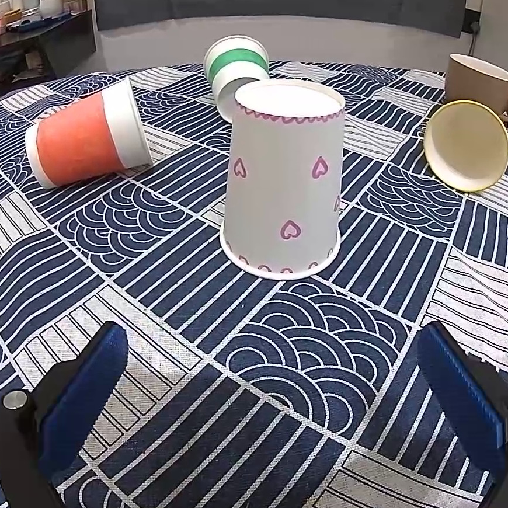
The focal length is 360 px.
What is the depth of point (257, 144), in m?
0.156
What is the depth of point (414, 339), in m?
0.165
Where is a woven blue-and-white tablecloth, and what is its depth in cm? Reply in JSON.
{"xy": [330, 369], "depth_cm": 15.3}
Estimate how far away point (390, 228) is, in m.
0.229
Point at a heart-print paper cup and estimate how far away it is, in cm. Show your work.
Pixel: (284, 188)
Edges: (227, 177), (341, 181)
Apparent size = sqrt((341 - 227)**2 + (181 - 177)**2) = 114 px
Actual size ~ 5.6 cm
Depth = focal length * actual size / apparent size = 360 * 5.6 / 114 = 17.7 cm
